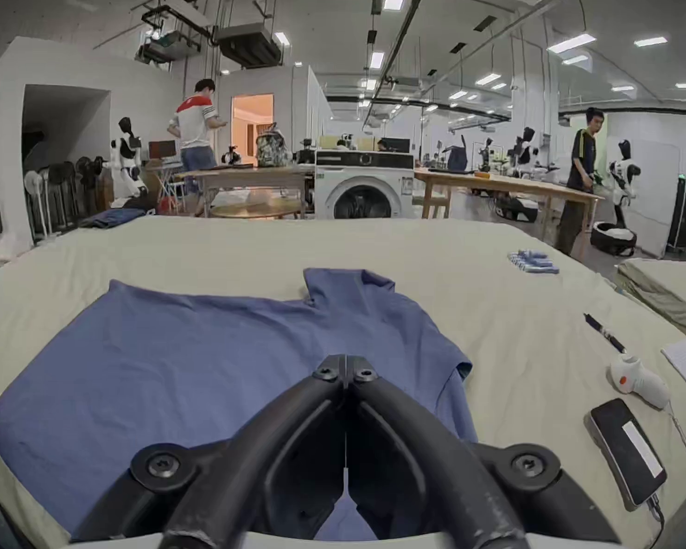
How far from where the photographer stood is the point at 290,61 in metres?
6.662

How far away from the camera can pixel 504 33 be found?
11.806ft

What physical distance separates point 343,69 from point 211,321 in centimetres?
934.4

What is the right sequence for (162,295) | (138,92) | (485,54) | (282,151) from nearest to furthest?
(162,295), (282,151), (138,92), (485,54)

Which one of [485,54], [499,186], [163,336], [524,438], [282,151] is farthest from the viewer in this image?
[485,54]

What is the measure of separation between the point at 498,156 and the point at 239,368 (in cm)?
733.7

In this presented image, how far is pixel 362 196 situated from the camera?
1.568 metres

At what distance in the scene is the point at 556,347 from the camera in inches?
13.24

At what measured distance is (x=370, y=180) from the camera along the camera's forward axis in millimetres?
1478

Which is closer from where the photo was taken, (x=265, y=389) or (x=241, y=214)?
(x=265, y=389)

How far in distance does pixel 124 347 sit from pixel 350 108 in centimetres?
924.1

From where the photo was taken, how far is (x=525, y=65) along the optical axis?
3994mm

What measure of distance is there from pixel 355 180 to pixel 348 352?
1.296 metres

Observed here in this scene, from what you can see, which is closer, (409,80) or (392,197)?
(392,197)

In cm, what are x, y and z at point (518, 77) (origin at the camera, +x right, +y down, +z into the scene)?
(451.6, -483.0, 437.2)

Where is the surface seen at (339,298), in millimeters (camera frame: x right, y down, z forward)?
(-7, 41, 455)

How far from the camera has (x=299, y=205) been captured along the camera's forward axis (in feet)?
6.458

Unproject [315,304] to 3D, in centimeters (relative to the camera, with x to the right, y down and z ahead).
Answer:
(-4.7, 5.2, 44.4)

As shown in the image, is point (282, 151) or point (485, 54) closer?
point (282, 151)

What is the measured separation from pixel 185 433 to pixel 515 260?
32.43 inches

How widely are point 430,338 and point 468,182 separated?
1.474 m

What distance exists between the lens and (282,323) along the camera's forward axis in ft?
1.341

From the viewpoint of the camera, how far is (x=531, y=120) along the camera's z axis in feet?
15.010
